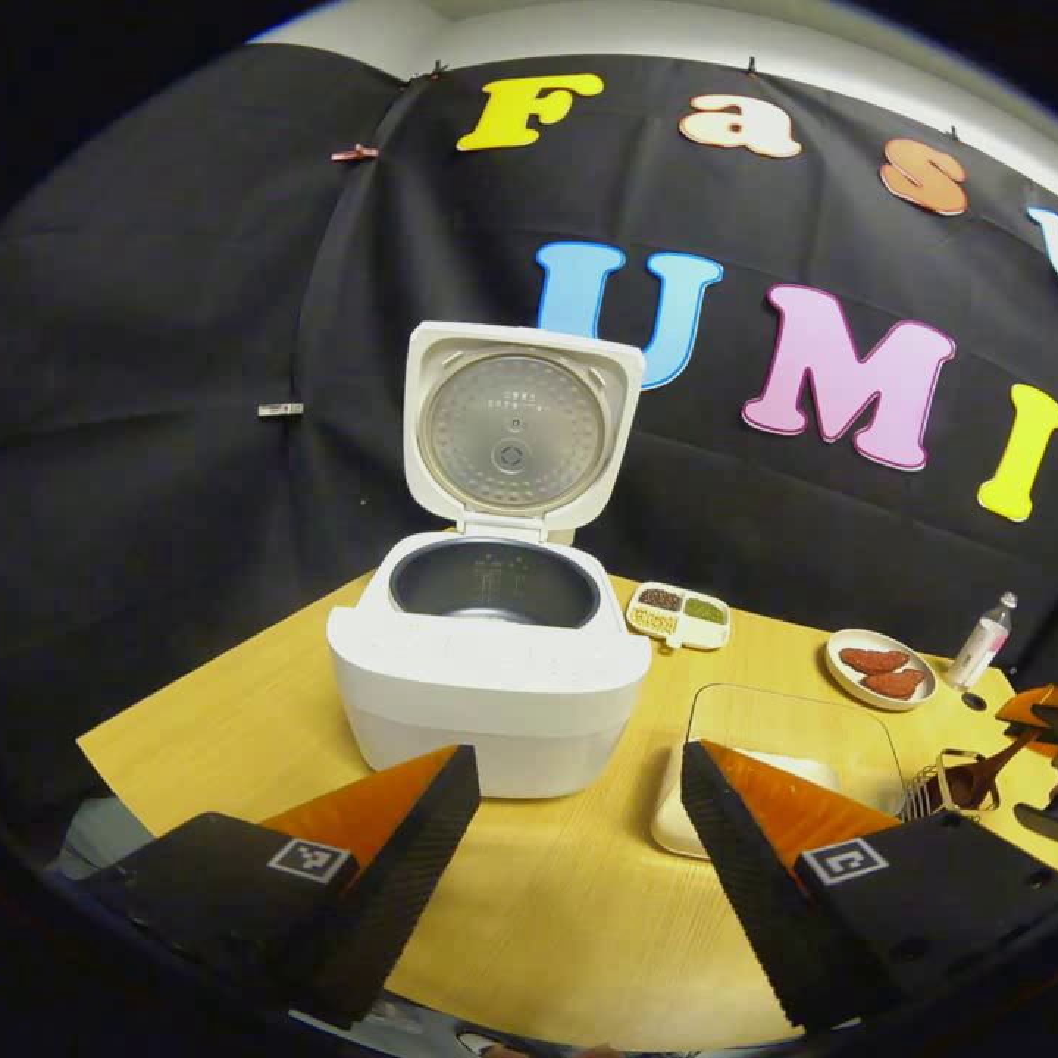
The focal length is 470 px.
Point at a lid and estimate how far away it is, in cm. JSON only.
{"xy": [516, 394], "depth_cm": 45.2}
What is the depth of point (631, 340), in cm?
72.3
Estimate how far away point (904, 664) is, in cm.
59.6
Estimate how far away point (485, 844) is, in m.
0.300
